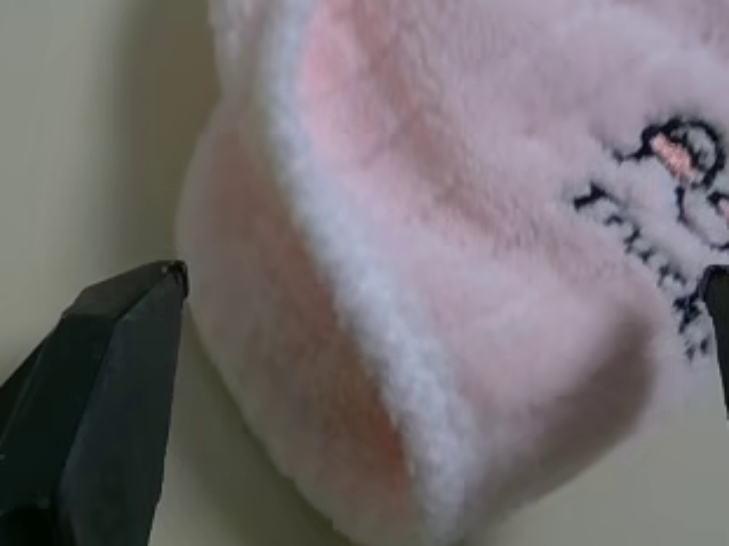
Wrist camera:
depth of the surface at (305, 71) ... 5 inches
dark stitched motif (x, y) ... (692, 202)
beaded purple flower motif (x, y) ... Beaded purple flower motif not visible
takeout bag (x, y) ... No takeout bag visible
